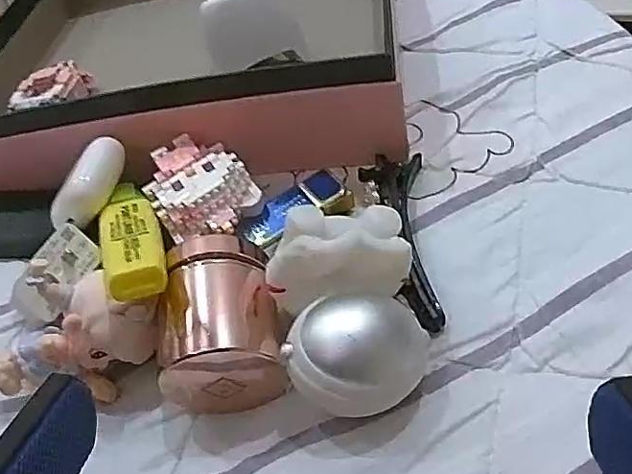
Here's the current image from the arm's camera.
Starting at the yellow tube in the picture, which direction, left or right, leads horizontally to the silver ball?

right

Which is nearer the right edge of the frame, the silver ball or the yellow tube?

the silver ball

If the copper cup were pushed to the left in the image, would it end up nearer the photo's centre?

no

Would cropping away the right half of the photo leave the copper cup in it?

yes

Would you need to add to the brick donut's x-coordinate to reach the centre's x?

yes

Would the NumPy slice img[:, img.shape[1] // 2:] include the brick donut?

no

